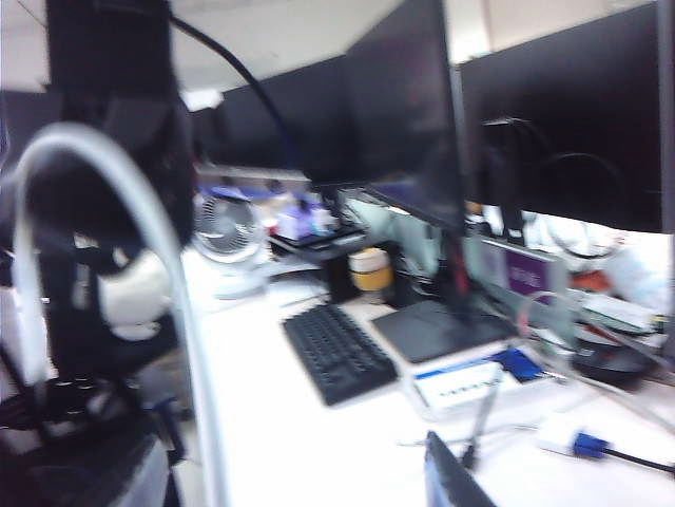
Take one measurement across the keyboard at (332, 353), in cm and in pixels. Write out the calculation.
Physical span ≈ 12.8 cm
Edges: (306, 369), (366, 335)
Apparent span = √((366 − 306)² + (369 − 335)²) = 69 px
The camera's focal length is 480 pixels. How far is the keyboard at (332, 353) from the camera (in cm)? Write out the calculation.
Depth = focal length × physical span ÷ apparent span = 480 × 12.8 ÷ 69 = 89.0 cm
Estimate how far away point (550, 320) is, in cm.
80.2
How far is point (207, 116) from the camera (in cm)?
301.7
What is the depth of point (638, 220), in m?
0.724
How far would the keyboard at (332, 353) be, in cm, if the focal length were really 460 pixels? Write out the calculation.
Depth = focal length × physical span ÷ apparent span = 460 × 12.8 ÷ 69 = 85.3 cm
